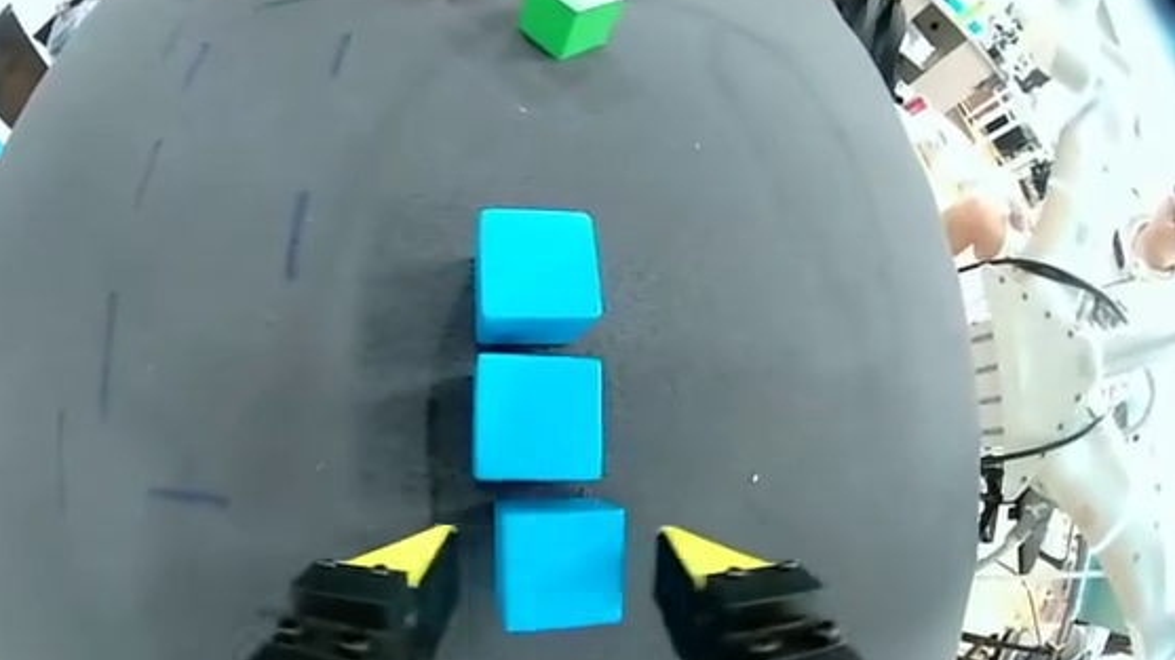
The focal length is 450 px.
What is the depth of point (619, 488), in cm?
13.5
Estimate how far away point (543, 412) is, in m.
0.10
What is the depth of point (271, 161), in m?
0.13
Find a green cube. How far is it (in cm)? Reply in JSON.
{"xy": [570, 9], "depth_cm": 13.3}
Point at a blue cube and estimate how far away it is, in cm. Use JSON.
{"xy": [538, 281], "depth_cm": 10.9}
